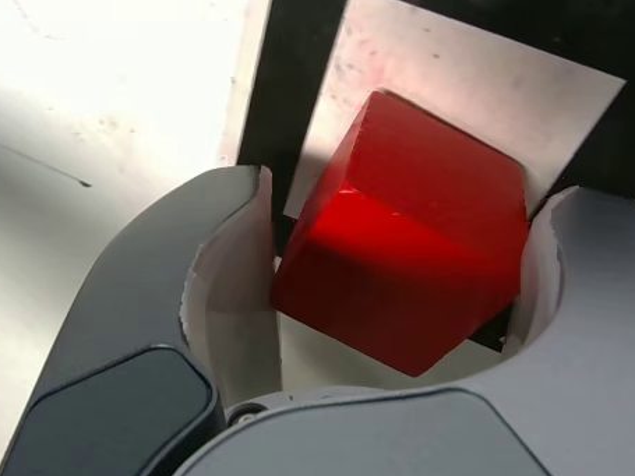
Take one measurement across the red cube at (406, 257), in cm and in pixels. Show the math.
Physical size ≈ 5.6 cm
Edges: (360, 351), (468, 135)
Size in pixels = √((468 − 360)² + (351 − 135)²) = 241 px
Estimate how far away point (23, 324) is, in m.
0.27
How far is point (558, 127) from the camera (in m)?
0.12
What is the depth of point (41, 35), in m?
0.16
